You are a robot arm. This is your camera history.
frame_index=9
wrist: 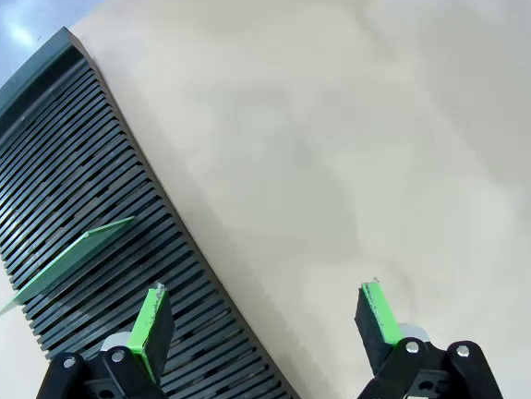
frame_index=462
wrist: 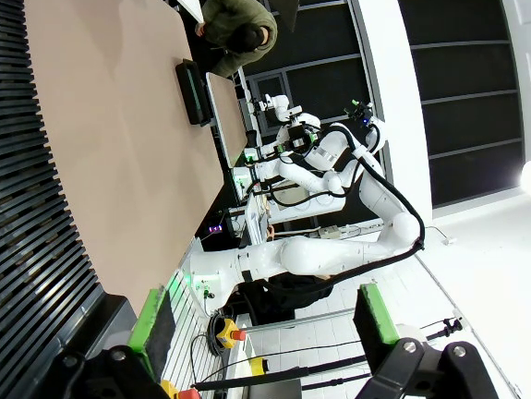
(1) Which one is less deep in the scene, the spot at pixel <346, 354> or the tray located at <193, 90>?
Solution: The tray located at <193, 90> is closer.
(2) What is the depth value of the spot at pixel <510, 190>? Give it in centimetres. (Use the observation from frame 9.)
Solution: 22.9 cm from the camera.
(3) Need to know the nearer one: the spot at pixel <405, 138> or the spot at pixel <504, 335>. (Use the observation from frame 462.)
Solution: That's the spot at pixel <504, 335>.
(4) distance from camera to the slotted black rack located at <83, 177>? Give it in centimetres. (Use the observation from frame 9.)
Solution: Its depth is about 24.2 cm.
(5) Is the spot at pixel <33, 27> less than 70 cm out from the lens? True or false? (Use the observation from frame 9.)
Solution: false
